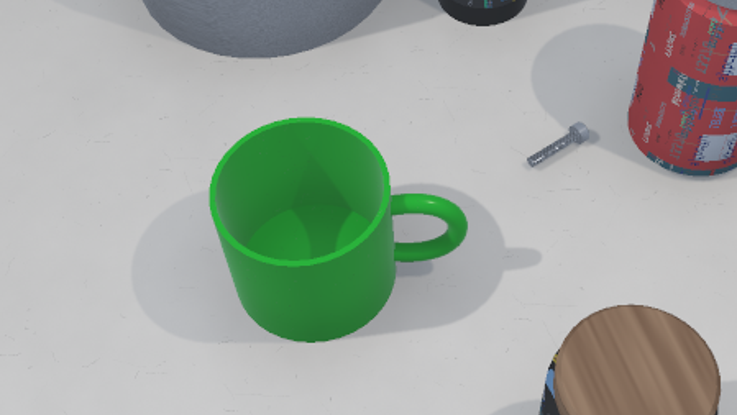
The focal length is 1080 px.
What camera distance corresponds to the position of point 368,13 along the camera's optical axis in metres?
0.667

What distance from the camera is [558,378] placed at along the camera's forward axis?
42.4 cm

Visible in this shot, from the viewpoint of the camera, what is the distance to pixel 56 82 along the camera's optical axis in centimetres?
65.3

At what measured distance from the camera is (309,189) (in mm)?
576

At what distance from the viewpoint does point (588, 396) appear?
0.418 metres

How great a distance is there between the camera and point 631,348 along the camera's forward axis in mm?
428

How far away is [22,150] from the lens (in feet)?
2.053

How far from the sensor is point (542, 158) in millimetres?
593

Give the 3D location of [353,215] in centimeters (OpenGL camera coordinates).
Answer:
(-0.8, -0.5, -58.2)

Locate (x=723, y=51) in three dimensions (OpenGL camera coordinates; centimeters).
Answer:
(16.5, 7.3, -50.2)

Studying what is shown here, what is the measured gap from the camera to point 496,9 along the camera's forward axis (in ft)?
2.126
